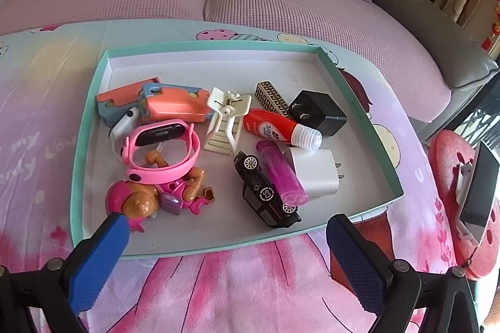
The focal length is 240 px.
the red glue bottle breadth: 0.9 inches
the red glue bottle distance to camera: 8.3 inches
the white charger at pixel column 314, row 167 observed depth: 7.5 inches
the white charger at pixel column 314, row 167 ↔ the black toy car at pixel column 260, row 193 distance: 2.1 inches
